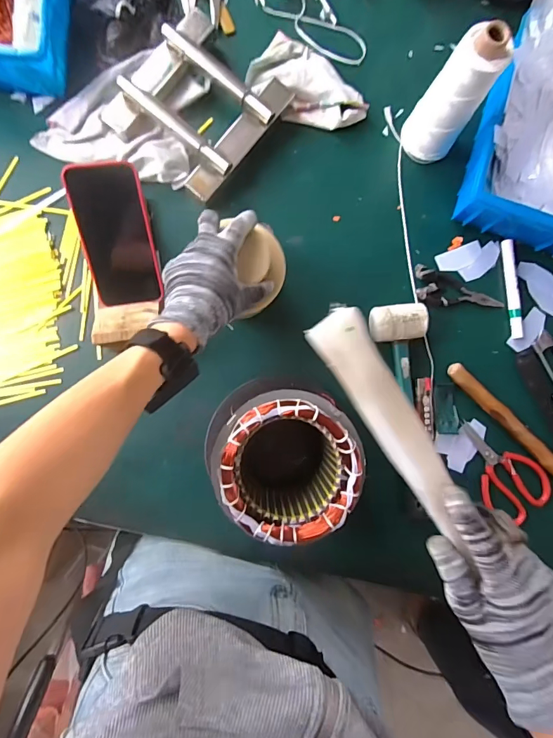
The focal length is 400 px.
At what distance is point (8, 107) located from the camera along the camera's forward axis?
1.829ft

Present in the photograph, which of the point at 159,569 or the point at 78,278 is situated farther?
the point at 78,278

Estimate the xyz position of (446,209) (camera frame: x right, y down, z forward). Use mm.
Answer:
(244, -229, 581)

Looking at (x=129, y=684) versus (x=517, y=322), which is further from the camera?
(x=517, y=322)

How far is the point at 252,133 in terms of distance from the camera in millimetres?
548

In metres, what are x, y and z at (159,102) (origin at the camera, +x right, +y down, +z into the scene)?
(-0.154, -0.351, 0.533)

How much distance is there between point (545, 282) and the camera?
1.967ft

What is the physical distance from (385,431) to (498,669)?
190mm

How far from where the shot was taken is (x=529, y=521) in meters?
0.577

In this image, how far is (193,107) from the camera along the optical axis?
0.577 m

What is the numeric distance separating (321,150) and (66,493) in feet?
1.777

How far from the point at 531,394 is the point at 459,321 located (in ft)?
0.487

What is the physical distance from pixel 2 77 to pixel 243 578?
698 millimetres

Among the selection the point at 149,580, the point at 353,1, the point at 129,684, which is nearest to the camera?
the point at 129,684

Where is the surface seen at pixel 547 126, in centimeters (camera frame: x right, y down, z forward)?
(35.9, -32.0, 53.5)

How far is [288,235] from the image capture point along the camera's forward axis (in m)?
0.573

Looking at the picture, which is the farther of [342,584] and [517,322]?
[342,584]

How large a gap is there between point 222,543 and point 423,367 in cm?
37.2

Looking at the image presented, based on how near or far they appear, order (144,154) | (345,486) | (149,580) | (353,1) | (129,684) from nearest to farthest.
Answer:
(129,684), (345,486), (149,580), (144,154), (353,1)

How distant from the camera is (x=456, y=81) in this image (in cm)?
47.2

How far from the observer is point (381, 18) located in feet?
1.957

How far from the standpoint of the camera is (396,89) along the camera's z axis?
58.9 centimetres

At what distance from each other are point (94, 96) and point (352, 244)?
0.407 meters
